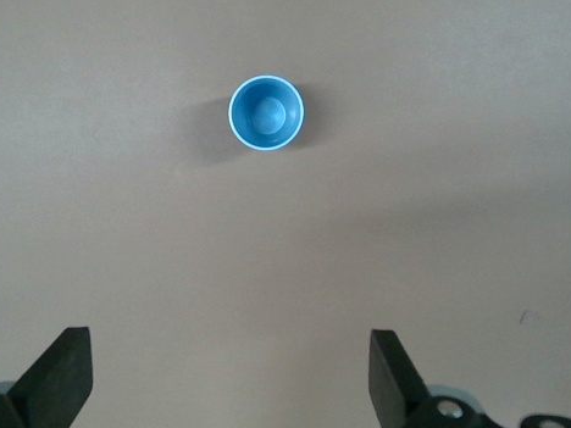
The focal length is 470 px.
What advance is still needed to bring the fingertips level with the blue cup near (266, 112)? roughly 43.2 centimeters
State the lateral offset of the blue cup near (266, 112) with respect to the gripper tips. 1.8 centimeters right
